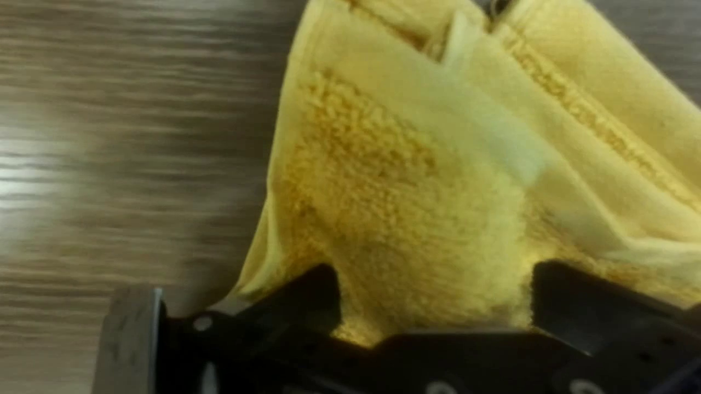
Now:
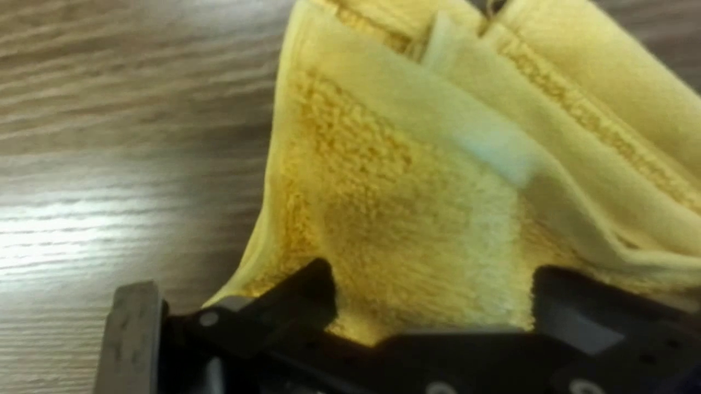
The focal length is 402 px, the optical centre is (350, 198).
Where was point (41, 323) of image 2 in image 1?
out of view
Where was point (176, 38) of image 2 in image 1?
out of view
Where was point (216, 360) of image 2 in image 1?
on the gripper
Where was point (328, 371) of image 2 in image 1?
on the gripper
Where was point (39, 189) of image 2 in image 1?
out of view
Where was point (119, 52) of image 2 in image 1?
out of view
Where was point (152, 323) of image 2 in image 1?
on the gripper
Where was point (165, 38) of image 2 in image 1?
out of view
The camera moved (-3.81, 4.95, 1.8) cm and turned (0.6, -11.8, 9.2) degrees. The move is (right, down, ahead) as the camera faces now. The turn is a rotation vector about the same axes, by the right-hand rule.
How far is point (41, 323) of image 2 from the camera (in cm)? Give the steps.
In image 1: out of view, so can't triangulate
Estimated depth ~ 16.0 cm
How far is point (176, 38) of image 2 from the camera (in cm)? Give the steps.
In image 1: out of view, so can't triangulate
Estimated depth ~ 11.7 cm
